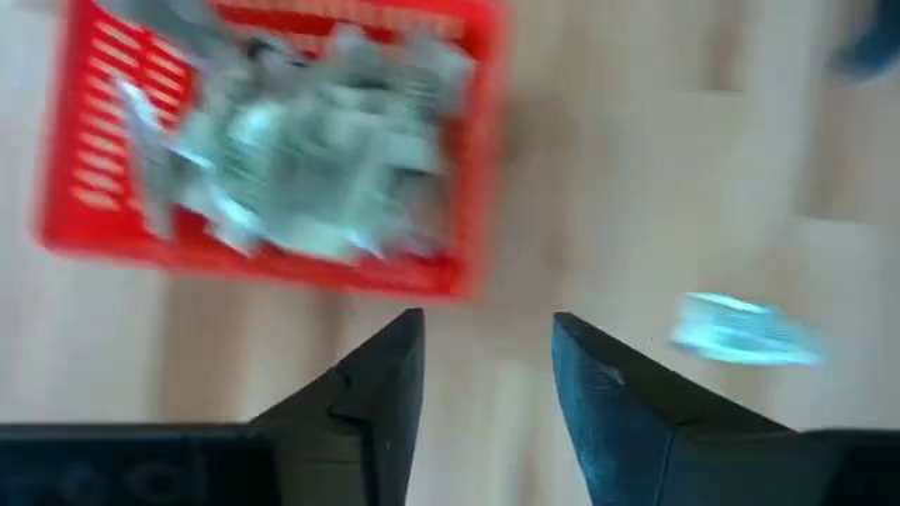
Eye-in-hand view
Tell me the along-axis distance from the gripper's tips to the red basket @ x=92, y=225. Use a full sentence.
The fingertips would draw even with the red basket @ x=92, y=225 after a forward move of 5.7 cm.
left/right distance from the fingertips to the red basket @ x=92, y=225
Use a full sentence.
Taken left-right from the claw, the red basket @ x=92, y=225 is located 13.9 cm to the left.
